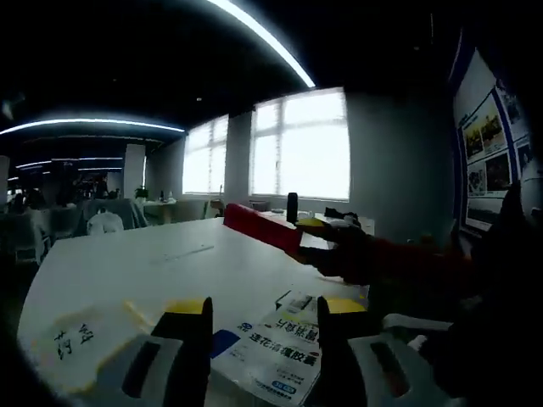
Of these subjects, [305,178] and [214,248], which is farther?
[305,178]

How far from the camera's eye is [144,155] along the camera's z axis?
14.647 feet

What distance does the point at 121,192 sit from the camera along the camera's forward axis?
4.078 metres

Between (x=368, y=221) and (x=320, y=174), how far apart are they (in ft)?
4.061

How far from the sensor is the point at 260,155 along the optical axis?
3000mm

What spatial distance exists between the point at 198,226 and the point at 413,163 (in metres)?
2.490

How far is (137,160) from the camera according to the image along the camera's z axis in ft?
14.069

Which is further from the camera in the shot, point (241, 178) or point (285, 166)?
point (241, 178)

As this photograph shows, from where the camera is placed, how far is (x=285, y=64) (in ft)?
6.419

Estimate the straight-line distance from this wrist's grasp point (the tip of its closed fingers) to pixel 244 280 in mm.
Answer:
323

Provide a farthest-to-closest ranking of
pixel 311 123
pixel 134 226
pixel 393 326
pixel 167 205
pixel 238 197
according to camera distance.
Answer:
pixel 238 197 → pixel 167 205 → pixel 311 123 → pixel 134 226 → pixel 393 326

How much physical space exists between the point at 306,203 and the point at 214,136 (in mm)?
2518

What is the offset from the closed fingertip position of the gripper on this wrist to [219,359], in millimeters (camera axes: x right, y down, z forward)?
(-46, 89, 3)

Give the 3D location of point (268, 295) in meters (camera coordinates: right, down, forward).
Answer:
(-0.002, 0.172, 0.357)

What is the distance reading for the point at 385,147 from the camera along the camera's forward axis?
6.194 feet

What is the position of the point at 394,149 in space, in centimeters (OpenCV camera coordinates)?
(164.0, -85.4, 181.5)

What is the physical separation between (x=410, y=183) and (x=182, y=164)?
15.701 ft

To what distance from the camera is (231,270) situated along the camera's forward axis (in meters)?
0.474

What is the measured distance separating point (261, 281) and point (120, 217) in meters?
1.067

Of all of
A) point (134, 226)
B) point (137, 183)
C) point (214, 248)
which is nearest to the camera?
point (214, 248)

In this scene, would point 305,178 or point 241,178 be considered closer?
point 305,178

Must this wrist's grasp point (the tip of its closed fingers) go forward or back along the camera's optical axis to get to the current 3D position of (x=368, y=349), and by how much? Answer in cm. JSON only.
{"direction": "back", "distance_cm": 7.6}

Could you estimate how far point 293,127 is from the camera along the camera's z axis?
2.610 meters

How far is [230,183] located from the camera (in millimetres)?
3313

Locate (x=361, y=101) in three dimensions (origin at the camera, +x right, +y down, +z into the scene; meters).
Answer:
(1.323, -1.627, 1.943)

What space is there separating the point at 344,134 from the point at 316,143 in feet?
1.518

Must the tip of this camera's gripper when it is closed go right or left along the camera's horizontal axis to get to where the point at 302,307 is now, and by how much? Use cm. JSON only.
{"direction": "right", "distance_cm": 5.0}
